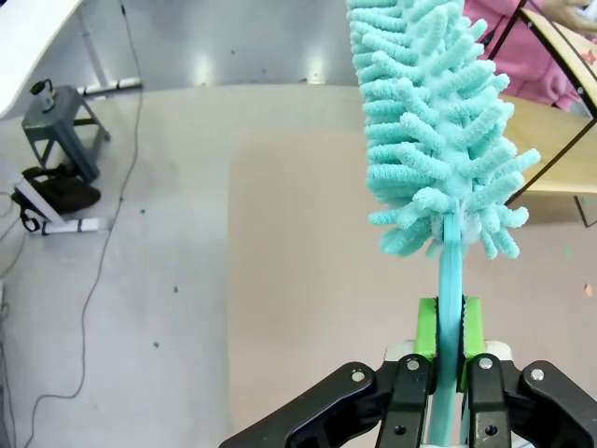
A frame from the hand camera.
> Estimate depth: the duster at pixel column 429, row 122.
13.8 cm
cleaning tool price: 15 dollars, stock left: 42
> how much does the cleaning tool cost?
15 dollars
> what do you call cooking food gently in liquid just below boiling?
simmering
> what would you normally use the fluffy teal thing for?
dusting surfaces
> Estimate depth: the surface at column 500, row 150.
12.5 cm
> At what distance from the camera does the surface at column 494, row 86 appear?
13.7 cm
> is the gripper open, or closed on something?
it's closed around a teal handle.
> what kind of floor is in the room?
a plain, light grey floor with a beige area
